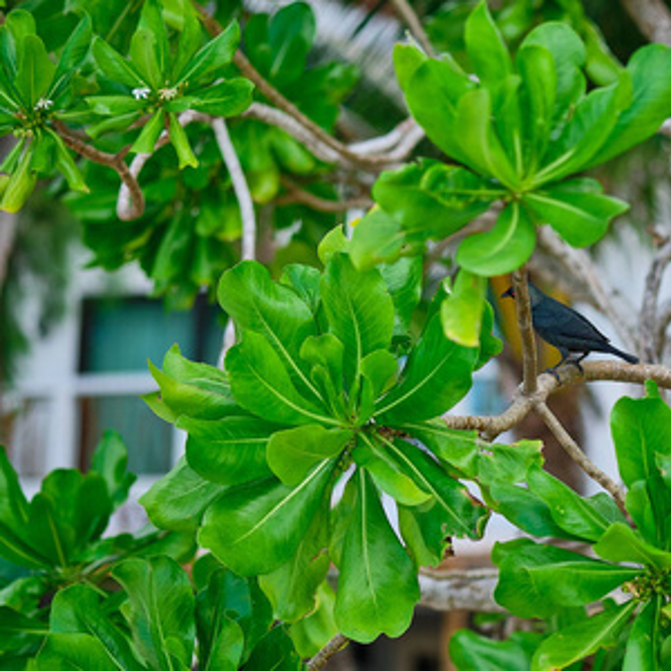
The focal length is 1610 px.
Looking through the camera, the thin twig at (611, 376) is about 53 in away.
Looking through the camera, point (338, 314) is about 46 in away.
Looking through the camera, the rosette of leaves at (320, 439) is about 44 in away.
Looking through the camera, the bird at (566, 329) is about 56 in away.
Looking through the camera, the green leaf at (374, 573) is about 47 in away.
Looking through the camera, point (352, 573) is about 46 in away.
